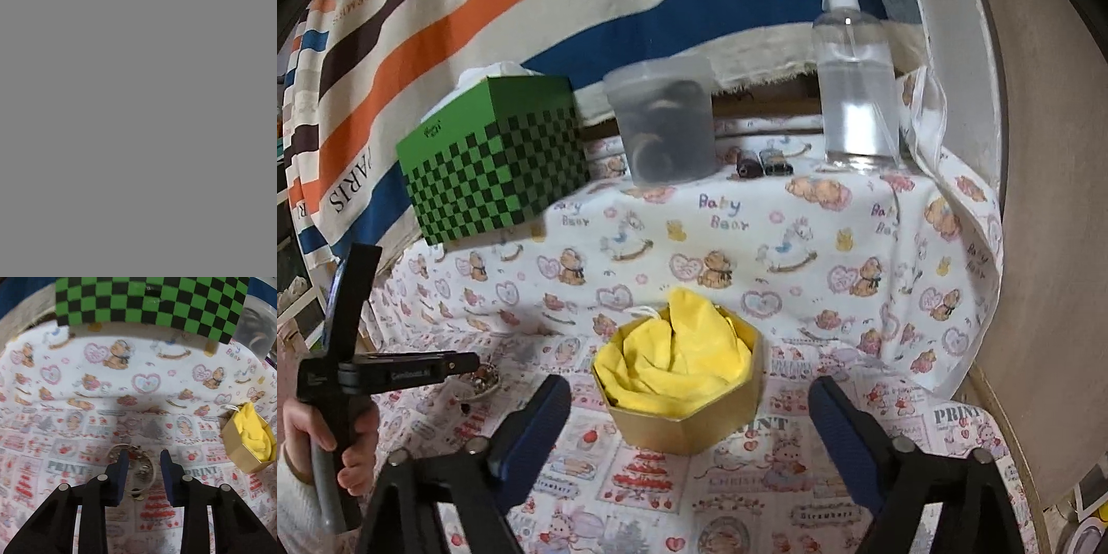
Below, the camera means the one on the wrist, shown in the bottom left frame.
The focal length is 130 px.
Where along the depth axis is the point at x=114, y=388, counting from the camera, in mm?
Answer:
168 millimetres
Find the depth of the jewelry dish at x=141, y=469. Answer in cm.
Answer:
14.8 centimetres
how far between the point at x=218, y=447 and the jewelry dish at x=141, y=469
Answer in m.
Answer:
0.130 metres
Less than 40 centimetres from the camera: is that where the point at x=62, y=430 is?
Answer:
Yes
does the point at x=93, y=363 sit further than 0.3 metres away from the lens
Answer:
No
